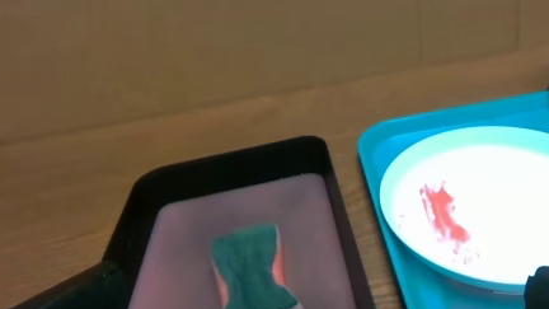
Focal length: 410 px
(1) Tell me which of the spot at 479,33 and the spot at 487,296 sits nearer to the lens.
Solution: The spot at 487,296
(2) the depth at the spot at 203,252? Round it.
Solution: 0.37 m
(3) Work out how far the spot at 128,171 is from the camera's viewpoint. Round it.
Solution: 0.52 m
(4) So which is further, the spot at 548,191 or the spot at 395,22?
Solution: The spot at 395,22
(5) What's the z-distance of the spot at 547,307 from the camera? Round it.
Solution: 0.08 m
(6) Give the 3D distance separating the spot at 487,296 and the spot at 548,191. Round it.
Solution: 0.12 m
(7) How far apart, point to point, are the spot at 203,252 and the spot at 128,171? Round it.
Solution: 0.21 m
